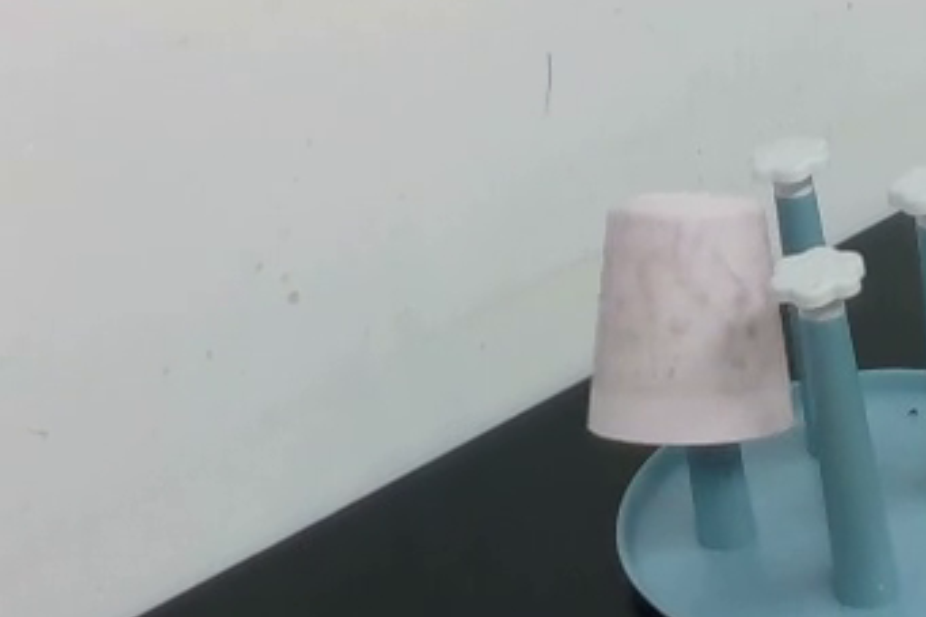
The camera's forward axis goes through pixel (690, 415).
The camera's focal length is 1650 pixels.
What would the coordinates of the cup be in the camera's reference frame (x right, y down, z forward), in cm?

(-0.2, -3.4, 58.8)

